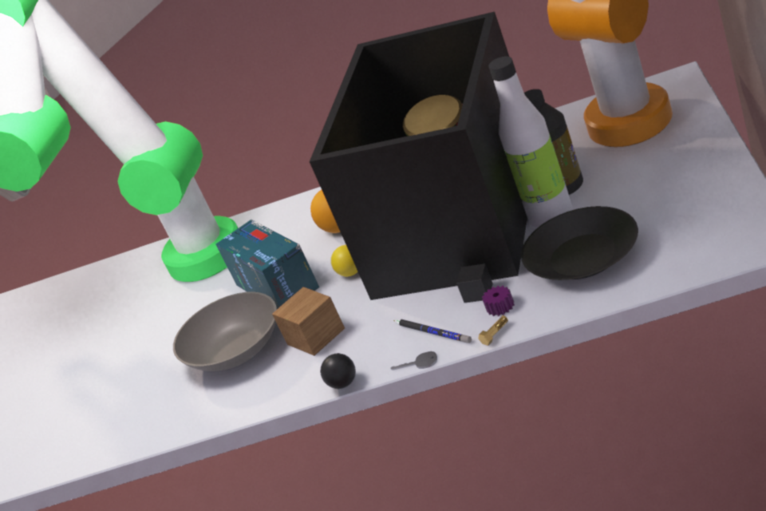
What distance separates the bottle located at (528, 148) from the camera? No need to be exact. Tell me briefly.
That's 162 cm.

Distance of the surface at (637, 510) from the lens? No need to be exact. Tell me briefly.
Somewhere near 218 cm.

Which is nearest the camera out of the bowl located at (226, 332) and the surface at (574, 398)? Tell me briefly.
Pretty sure it's the bowl located at (226, 332).

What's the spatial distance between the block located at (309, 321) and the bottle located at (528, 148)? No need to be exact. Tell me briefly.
approx 35 cm

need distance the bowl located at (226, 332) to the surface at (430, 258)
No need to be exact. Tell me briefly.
My estimate is 31 cm.

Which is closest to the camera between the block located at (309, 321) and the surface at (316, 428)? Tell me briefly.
The block located at (309, 321), I think.

